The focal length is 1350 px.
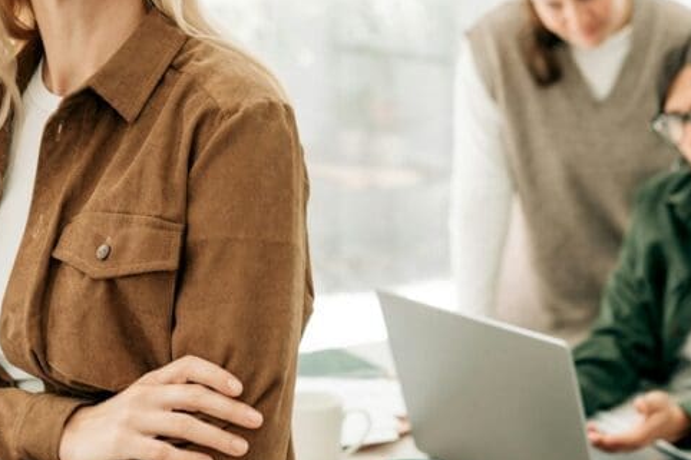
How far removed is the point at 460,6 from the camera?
139 inches

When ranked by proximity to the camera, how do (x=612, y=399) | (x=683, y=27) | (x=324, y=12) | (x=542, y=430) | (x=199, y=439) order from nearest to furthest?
(x=199, y=439) → (x=542, y=430) → (x=612, y=399) → (x=683, y=27) → (x=324, y=12)

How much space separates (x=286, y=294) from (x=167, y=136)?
180mm

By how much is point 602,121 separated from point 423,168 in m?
1.00

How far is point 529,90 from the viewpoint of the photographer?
101 inches

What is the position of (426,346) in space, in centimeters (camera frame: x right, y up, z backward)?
(10, -15, -175)

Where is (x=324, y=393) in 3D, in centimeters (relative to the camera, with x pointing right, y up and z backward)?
(-3, -22, -182)

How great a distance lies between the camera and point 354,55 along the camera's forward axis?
337 cm

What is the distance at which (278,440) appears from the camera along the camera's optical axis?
1201mm

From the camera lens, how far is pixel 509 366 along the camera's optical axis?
5.28ft

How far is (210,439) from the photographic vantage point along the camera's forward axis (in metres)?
1.15

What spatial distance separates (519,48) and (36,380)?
151cm

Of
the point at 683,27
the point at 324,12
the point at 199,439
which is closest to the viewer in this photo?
the point at 199,439

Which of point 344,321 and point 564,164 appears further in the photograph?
point 344,321

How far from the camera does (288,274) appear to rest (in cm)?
118

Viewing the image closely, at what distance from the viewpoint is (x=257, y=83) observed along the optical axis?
123 centimetres

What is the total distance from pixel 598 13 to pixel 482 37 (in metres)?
0.24

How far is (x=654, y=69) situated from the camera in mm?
2525

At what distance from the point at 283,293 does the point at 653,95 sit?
1.52m

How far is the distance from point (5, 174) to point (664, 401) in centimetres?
93

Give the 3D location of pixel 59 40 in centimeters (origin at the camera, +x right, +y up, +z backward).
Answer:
(-29, 19, -134)

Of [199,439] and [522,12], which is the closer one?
[199,439]

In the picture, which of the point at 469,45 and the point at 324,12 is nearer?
the point at 469,45
